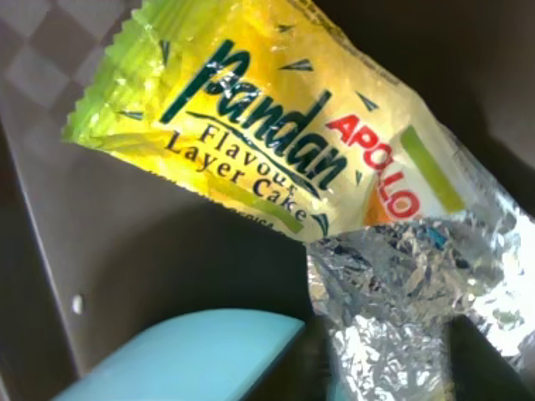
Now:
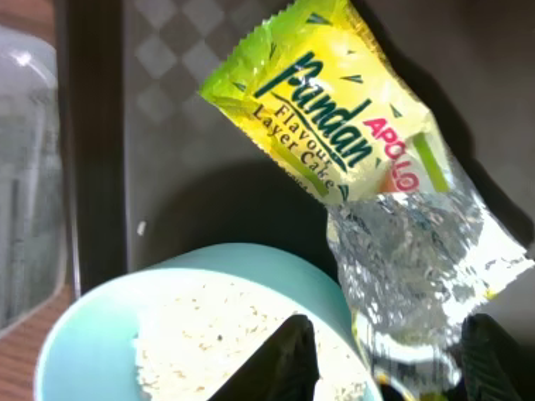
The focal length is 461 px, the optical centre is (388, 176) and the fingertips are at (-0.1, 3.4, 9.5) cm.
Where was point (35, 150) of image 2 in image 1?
out of view
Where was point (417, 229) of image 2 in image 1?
[431, 251]
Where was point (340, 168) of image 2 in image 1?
[310, 194]
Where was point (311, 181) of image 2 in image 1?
[276, 216]
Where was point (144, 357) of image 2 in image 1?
out of view
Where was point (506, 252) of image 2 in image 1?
out of view
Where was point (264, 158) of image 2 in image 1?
[203, 201]
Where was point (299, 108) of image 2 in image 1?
[233, 123]
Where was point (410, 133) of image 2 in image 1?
[394, 130]
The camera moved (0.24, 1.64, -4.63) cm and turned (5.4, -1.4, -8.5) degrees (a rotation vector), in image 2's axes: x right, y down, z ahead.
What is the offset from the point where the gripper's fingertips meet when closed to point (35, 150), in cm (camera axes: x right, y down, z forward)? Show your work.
Match in image 1: out of view, so can't triangulate
Estimated depth ≈ 15.1 cm
Right of the camera = (x − centre x) × depth / focal length = (35 − 388) × 15.1 / 461 = -11.6 cm
Down from the camera = (y − centre y) × depth / focal length = (150 − 176) × 15.1 / 461 = -0.9 cm
Offset = (right, down, depth) − fingertips = (-11.6, -0.9, 15.1) − (-0.1, 3.4, 9.5) = (-11.5, -4.3, 5.6) cm
If I closed now, would that point be between the fingertips? no
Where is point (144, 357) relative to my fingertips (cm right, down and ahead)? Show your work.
Match in image 1: out of view, so can't triangulate
Estimated depth ≈ 18.1 cm
Right of the camera ≈ -9.7 cm
Down from the camera ≈ 7.2 cm
Offset = (right, down, depth) − fingertips = (-9.7, 7.2, 18.1) − (-0.1, 3.4, 9.5) = (-9.6, 3.8, 8.6) cm
If I closed now, would that point be between the fingertips? no
